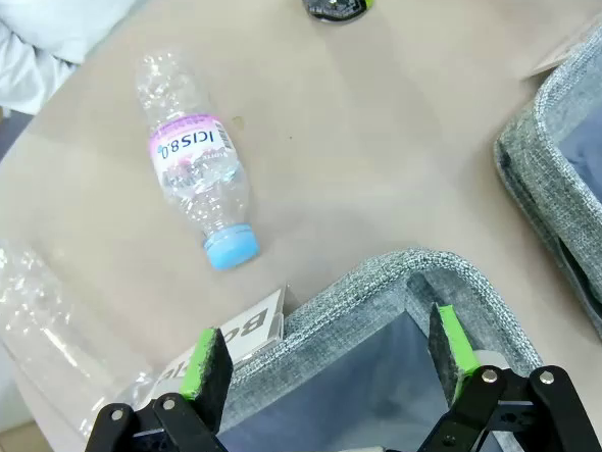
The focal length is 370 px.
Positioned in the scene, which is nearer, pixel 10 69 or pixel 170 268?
pixel 170 268

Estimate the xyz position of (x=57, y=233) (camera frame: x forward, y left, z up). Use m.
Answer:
(0.292, 0.226, -0.006)

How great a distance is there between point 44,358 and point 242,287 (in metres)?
0.23

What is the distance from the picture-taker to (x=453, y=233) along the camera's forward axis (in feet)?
0.77

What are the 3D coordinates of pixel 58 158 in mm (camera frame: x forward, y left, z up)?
(302, 235, 65)

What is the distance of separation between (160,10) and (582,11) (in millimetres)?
402

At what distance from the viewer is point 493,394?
7.9 centimetres

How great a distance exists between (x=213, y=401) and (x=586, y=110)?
299mm

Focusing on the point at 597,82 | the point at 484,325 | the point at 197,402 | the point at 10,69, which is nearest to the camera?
the point at 197,402

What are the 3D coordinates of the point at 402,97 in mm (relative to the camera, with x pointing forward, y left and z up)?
(249, -73, 93)

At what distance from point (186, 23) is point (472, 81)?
0.25 metres

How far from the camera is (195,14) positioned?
0.953 feet

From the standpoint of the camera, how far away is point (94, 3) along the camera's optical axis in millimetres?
367

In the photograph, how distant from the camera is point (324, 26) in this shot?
0.873ft

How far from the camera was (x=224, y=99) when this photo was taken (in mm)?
274

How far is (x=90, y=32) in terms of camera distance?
1.304 feet

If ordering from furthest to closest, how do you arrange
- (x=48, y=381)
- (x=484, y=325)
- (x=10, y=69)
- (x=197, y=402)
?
(x=10, y=69), (x=48, y=381), (x=484, y=325), (x=197, y=402)

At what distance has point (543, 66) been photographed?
0.680 feet

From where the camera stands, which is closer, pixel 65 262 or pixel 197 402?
pixel 197 402

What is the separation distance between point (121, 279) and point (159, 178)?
104mm

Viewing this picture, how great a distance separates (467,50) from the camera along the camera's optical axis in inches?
9.59

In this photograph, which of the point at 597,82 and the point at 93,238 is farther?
the point at 93,238

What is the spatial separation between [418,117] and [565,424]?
22.2cm
